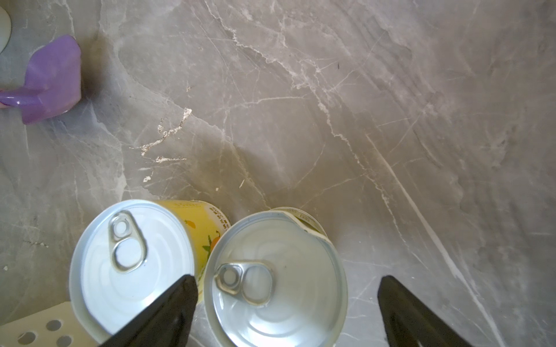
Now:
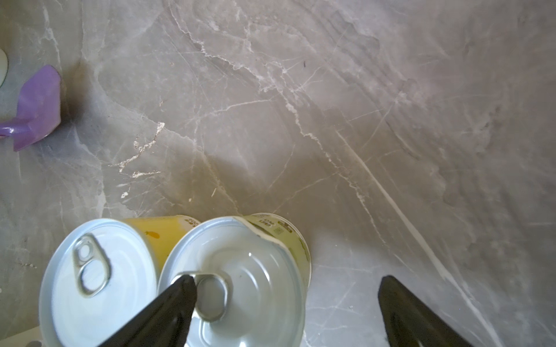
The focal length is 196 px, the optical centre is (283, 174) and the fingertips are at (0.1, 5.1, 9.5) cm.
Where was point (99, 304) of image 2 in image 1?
[134, 281]
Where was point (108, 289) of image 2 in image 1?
[143, 268]
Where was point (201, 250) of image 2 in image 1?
[247, 240]
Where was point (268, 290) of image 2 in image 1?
[311, 281]
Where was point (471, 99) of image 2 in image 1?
[491, 116]
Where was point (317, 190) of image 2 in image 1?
[344, 189]
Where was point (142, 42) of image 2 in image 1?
[169, 21]
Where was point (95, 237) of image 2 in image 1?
[133, 216]
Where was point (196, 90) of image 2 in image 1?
[226, 80]
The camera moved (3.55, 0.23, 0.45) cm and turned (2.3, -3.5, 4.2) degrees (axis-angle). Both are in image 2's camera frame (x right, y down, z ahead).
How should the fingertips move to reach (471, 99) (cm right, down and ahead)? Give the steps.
In image 1: (491, 116)
Lens distortion: small
Without the rotation = (491, 116) rotated by (-2.3, 3.5, -4.2) degrees = (510, 104)
Parallax in x = 510 - 471 = 39 px
Pixels from centre = 510 - 283 = 227 px
Depth = (focal length · move right - pixels from centre · move ahead) / parallax = (196 · 3.55 - 227 · 0.45) / 39 = (695.8 - 102.15) / 39 = 593.65 / 39 = 15.2 cm
Right of the camera ≈ 14.5 cm
Down from the camera ≈ -5.5 cm
From the fingertips = (right, down, depth) - fingertips = (14.5, -5.5, 15.2) - (0.1, 5.1, 9.5) = (14.4, -10.6, 5.7) cm
Would closing now pinch that exact spot? no
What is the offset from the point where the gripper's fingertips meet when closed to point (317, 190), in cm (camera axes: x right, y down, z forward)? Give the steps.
In image 1: (344, 189)
Lens distortion: small
Without the rotation = (344, 189) rotated by (-2.3, 3.5, -4.2) degrees = (359, 192)
Parallax in x = 359 - 317 = 42 px
Pixels from centre = 359 - 283 = 76 px
Depth = (focal length · move right - pixels from centre · move ahead) / parallax = (196 · 3.55 - 76 · 0.45) / 42 = (695.8 - 34.2) / 42 = 661.6 / 42 = 15.8 cm
Right of the camera = (x - centre x) · depth / focal length = (317 - 283) · 15.8 / 196 = 2.7 cm
Down from the camera = (y - centre y) · depth / focal length = (190 - 174) · 15.8 / 196 = 1.3 cm
From the fingertips = (right, down, depth) - fingertips = (2.7, 1.3, 15.8) - (0.1, 5.1, 9.5) = (2.6, -3.8, 6.3) cm
Would closing now pinch that exact spot? no
